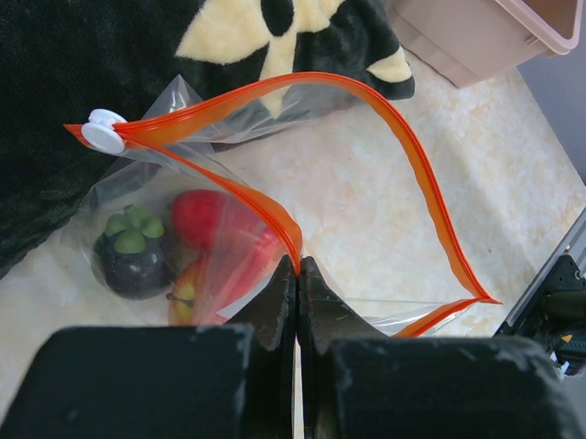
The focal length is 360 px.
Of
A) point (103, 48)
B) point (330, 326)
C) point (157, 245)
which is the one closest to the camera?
point (330, 326)

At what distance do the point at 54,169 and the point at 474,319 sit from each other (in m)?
0.482

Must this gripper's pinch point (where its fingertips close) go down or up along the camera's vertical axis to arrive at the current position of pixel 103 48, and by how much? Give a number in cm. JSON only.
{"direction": "up", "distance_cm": 10.3}

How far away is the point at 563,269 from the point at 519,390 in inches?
25.64

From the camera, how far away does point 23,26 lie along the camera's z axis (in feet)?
0.491

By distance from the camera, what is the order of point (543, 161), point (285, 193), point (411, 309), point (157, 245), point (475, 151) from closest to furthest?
point (157, 245) < point (285, 193) < point (411, 309) < point (475, 151) < point (543, 161)

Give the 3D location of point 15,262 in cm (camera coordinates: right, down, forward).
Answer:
(-18.8, 2.8, 23.6)

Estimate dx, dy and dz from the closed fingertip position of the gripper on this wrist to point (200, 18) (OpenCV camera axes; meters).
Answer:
(-0.056, -0.135, 0.054)

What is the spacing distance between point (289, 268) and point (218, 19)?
166 mm

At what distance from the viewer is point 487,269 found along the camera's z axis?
491mm

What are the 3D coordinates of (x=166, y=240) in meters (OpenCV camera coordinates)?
(-0.102, 0.016, 0.278)

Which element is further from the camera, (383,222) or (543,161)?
(543,161)

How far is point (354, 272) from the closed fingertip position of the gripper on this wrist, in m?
0.266

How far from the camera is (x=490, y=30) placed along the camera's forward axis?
0.395 metres

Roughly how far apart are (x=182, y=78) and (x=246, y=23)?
0.055m

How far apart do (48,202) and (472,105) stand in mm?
549

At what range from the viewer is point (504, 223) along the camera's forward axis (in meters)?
0.520

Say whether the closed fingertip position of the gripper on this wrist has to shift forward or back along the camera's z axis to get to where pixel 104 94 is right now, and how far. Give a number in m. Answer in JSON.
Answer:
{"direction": "forward", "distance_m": 0.036}

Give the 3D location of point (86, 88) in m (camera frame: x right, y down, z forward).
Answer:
(-0.106, -0.066, 0.178)

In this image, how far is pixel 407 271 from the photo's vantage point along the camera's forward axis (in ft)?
1.424

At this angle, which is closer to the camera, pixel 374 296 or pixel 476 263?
pixel 374 296

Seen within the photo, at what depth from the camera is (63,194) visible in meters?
0.213

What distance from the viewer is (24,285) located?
279 mm

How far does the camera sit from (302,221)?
387 mm

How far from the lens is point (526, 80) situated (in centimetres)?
60.4

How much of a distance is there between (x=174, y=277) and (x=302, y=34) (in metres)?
0.210

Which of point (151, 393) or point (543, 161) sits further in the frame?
point (543, 161)
